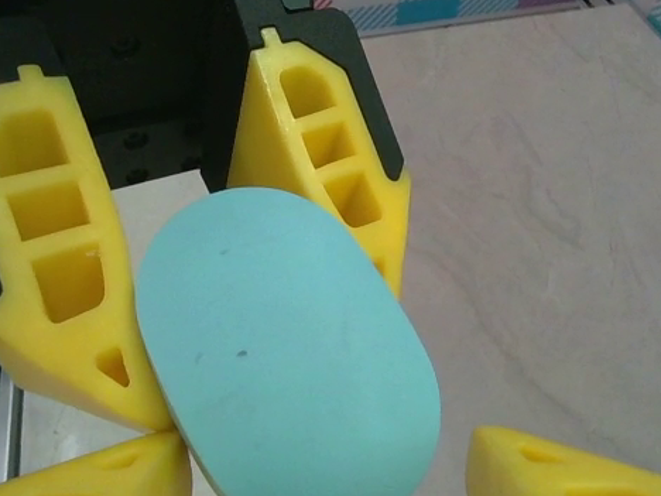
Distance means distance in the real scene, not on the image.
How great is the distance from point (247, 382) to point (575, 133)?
1.867 feet

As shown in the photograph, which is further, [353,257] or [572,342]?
[572,342]

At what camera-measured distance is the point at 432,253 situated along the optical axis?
479 mm

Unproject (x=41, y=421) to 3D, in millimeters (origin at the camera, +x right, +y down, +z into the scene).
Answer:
(-206, 124, 390)

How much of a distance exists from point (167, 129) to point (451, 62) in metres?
0.54

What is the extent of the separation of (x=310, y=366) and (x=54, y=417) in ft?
1.25

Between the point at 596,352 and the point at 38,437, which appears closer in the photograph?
the point at 38,437

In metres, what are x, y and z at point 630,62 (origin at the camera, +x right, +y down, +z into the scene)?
(0.341, -0.210, 0.632)

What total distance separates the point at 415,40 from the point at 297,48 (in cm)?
57.7

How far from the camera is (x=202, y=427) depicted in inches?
2.98

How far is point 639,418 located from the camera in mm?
402

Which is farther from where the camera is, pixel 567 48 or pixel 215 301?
pixel 567 48

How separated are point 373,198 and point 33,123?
6.3cm

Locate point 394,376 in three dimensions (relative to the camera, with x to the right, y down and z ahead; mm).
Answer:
(10, 19, 84)

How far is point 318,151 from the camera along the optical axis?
11.5cm

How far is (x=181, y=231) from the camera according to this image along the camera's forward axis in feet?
0.29

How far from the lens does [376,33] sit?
27.16 inches

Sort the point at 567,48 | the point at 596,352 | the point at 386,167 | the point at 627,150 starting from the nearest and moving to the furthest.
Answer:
1. the point at 386,167
2. the point at 596,352
3. the point at 627,150
4. the point at 567,48

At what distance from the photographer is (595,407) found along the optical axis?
15.99 inches

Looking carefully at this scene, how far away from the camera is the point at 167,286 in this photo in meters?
0.08

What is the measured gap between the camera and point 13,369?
87 millimetres

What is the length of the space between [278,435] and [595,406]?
0.40 meters

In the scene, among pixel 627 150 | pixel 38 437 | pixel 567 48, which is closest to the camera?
pixel 38 437
